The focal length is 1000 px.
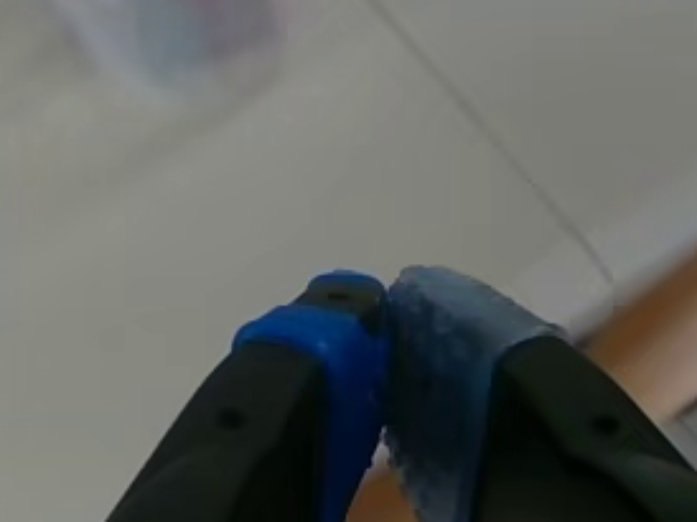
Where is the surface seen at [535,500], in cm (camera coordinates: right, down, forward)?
(1.8, 2.3, 9.7)

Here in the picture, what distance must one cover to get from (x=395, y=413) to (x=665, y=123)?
22.7 centimetres

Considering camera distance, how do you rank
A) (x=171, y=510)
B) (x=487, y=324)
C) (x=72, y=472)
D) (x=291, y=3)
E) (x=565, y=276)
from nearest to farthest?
1. (x=171, y=510)
2. (x=487, y=324)
3. (x=72, y=472)
4. (x=565, y=276)
5. (x=291, y=3)

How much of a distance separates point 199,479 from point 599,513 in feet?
0.111

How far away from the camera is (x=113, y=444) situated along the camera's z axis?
10.98 inches

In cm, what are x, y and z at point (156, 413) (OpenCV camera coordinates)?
(-5.5, 4.4, 28.3)

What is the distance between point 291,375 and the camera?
10.2 centimetres

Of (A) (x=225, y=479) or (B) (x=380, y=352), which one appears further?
(B) (x=380, y=352)

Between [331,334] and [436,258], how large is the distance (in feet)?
0.641

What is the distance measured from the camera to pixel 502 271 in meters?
0.304

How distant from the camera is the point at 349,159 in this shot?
31.7 centimetres

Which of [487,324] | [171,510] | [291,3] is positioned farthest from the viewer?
[291,3]

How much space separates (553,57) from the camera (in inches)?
13.14

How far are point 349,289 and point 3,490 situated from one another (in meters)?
0.183

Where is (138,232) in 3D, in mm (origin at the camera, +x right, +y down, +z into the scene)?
(-65, -9, 305)

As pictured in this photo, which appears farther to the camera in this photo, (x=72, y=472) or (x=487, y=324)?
(x=72, y=472)

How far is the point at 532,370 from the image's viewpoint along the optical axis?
10.2cm

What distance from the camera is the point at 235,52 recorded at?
1.033ft

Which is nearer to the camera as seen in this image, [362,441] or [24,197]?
[362,441]

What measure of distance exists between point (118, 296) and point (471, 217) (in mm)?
110

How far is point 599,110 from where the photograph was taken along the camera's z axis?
1.070 ft

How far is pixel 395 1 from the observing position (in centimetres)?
34.1

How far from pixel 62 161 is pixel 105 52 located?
3.8cm
